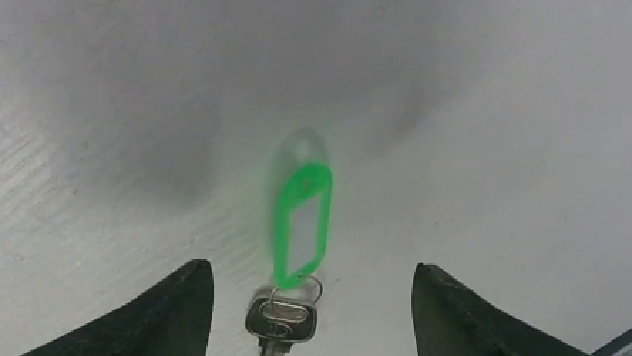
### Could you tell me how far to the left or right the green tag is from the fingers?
Left: 0.1 in

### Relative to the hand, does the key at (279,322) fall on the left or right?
Left

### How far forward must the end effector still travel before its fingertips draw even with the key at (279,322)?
Approximately 0.5 in

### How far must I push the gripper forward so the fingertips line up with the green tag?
Approximately 1.2 in

